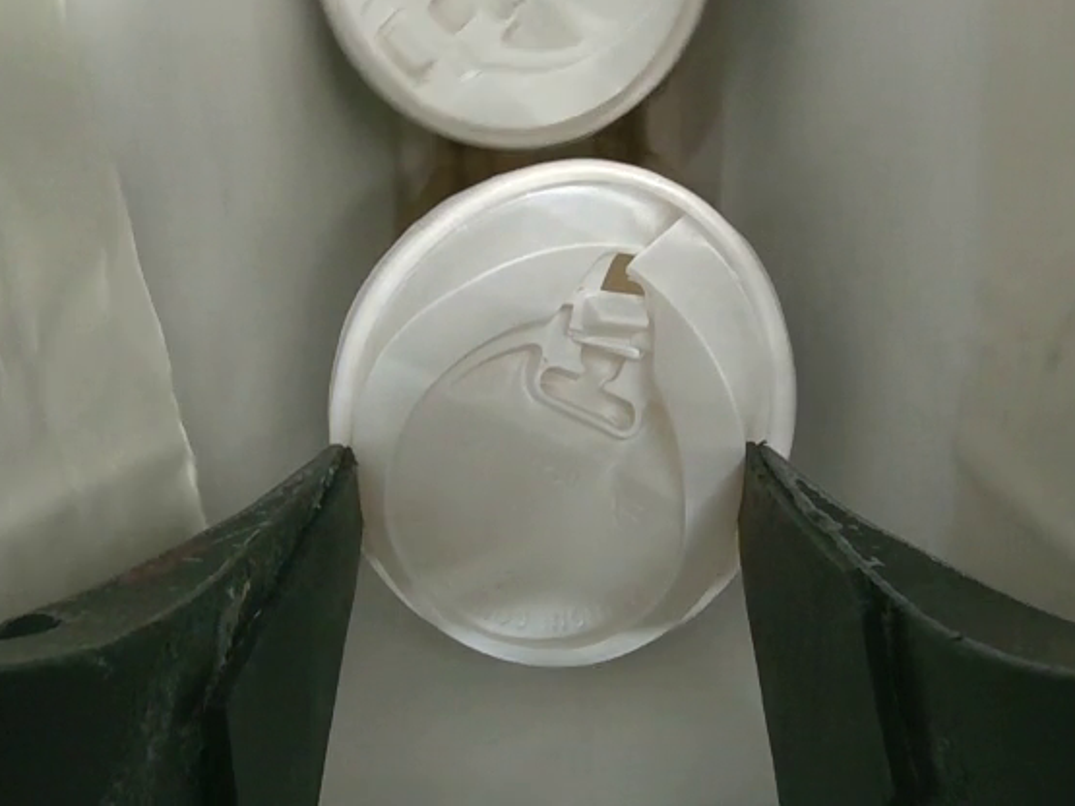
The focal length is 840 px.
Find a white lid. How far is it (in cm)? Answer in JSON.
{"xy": [556, 394], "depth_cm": 14.8}
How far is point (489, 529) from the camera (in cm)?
15.0
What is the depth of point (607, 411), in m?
0.149
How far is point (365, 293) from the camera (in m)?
0.145
